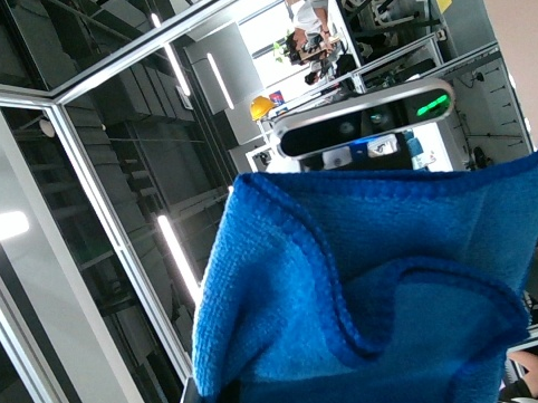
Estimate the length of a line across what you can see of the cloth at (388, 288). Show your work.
Actual span ≈ 10.3 cm
Edges: (206, 271), (522, 301)
Apparent span = √((522 - 206)² + (301 - 271)²) = 317 px
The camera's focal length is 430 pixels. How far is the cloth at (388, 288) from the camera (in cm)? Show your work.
Distance from the camera = focal length × actual span / apparent span = 430 × 10.3 / 317 = 14.0 cm
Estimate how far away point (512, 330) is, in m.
0.145
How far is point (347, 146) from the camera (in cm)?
24.4
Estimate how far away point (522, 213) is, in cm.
13.3
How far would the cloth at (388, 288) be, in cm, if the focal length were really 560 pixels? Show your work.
Distance from the camera = focal length × actual span / apparent span = 560 × 10.3 / 317 = 18.2 cm
